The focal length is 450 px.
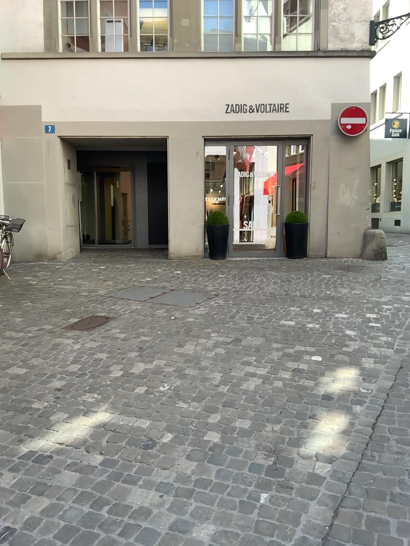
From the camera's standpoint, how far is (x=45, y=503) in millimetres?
2055

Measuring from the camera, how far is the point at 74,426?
270cm

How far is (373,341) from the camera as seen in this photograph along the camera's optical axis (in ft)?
13.3

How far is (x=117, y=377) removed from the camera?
134 inches

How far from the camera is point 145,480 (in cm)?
220

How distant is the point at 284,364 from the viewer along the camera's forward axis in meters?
3.57

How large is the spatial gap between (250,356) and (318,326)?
3.52 ft

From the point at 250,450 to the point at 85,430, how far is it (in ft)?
3.17

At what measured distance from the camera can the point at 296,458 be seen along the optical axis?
234 cm

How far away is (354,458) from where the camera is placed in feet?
7.63

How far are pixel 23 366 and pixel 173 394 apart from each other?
135 centimetres

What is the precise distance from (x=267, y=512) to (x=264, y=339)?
2271mm

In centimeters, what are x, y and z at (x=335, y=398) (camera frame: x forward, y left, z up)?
(300, -85, -84)

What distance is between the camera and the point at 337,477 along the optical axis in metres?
2.18

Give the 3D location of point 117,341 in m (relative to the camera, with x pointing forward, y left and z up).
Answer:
(4.18, 0.81, -0.64)

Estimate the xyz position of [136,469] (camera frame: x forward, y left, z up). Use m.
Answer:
(2.28, 0.35, -1.00)

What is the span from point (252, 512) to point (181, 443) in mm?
634
